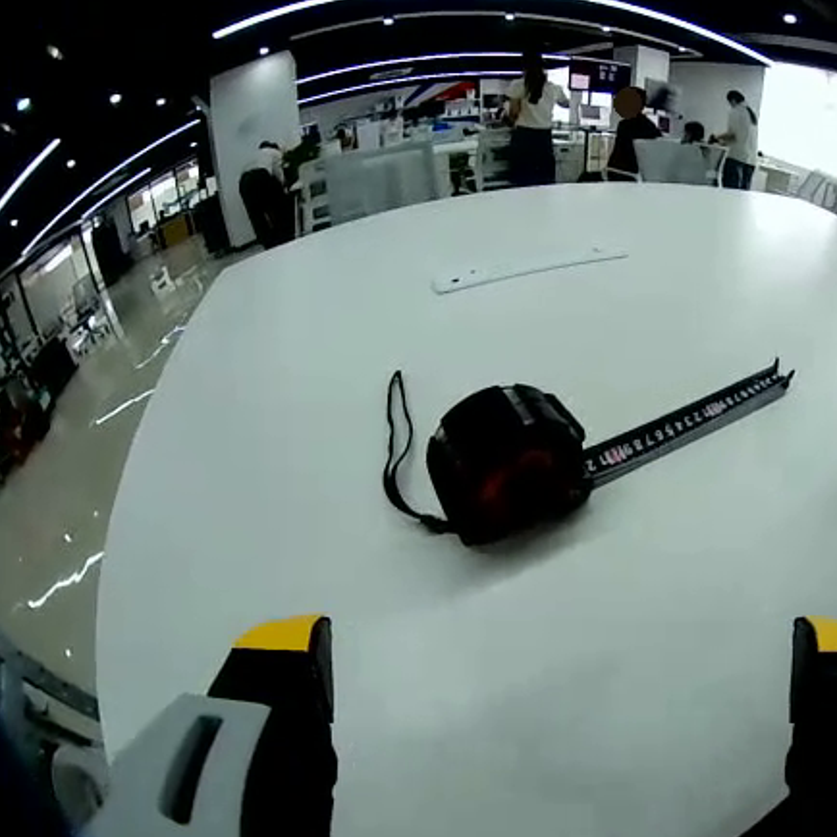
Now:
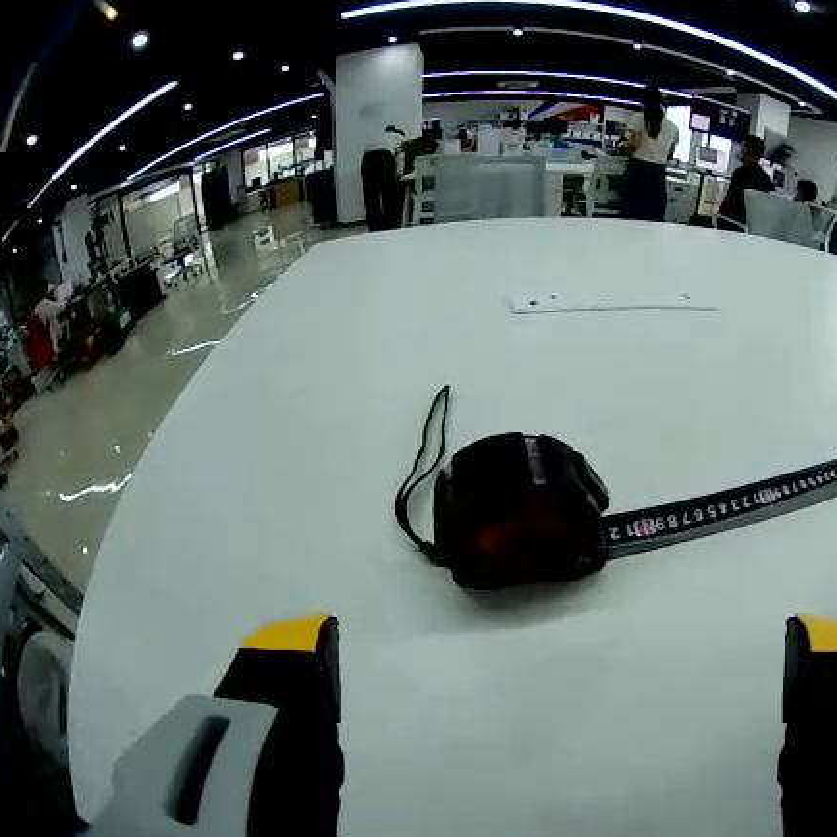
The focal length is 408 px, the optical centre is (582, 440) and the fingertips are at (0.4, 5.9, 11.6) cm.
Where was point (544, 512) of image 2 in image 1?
[538, 450]
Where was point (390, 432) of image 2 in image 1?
[352, 426]
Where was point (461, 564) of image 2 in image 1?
[467, 522]
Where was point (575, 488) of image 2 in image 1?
[558, 423]
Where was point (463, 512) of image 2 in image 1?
[464, 468]
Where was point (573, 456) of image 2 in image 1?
[547, 396]
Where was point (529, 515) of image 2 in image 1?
[525, 456]
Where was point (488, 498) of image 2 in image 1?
[486, 449]
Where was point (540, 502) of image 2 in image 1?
[533, 440]
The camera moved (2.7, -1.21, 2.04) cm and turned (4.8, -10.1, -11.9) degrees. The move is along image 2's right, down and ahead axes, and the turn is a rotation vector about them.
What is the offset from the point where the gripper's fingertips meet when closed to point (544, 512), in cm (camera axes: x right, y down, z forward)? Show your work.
Same point in image 1: (538, 450)
Lens distortion: small
Without the rotation = (538, 450) rotated by (-4.8, 10.1, 11.9) degrees = (605, 482)
Parallax in x = 605 - 544 = 61 px
Pixels from centre = 605 - 582 = 23 px
Depth = (focal length * move right - pixels from centre * move ahead) / parallax = (408 * 2.7 - 23 * 2.04) / 61 = (1101.6 - 46.92) / 61 = 1054.68 / 61 = 17.3 cm
Right of the camera = (x - centre x) * depth / focal length = (544 - 582) * 17.3 / 408 = -1.6 cm
Down from the camera = (y - centre y) * depth / focal length = (512 - 440) * 17.3 / 408 = 3.1 cm
From the fingertips = (right, down, depth) - fingertips = (-1.6, 3.1, 17.3) - (0.4, 5.9, 11.6) = (-2.0, -2.8, 5.7) cm
Is that point where the fingertips would close? no
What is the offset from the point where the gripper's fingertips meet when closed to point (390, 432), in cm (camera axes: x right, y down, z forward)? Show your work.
Same point in image 1: (352, 426)
Lens distortion: too large to triangulate
Depth by eye ~ 30.5 cm
Right of the camera ~ -15.5 cm
Down from the camera ~ -0.6 cm
From the fingertips = (right, down, depth) - fingertips = (-15.5, -0.6, 30.5) - (0.4, 5.9, 11.6) = (-15.9, -6.5, 18.9) cm
Is that point where the fingertips would close? no
